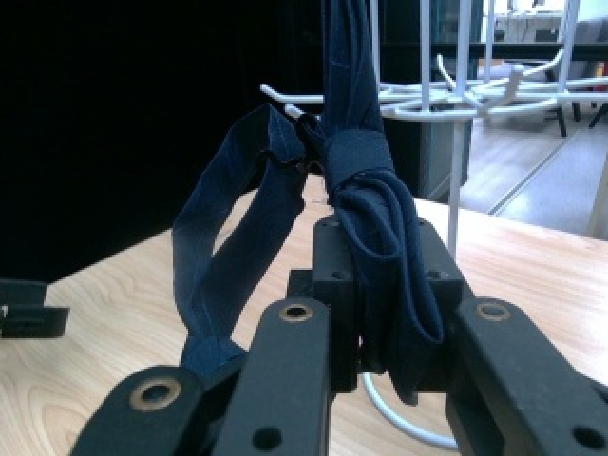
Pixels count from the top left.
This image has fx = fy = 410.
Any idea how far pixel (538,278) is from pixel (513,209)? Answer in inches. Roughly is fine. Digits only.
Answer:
66
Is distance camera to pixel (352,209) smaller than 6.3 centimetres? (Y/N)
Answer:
N
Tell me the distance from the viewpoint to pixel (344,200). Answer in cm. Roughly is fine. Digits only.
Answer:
9
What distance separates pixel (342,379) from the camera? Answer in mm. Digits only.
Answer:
81
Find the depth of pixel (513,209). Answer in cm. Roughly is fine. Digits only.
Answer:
187
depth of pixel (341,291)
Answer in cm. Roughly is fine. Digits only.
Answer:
8
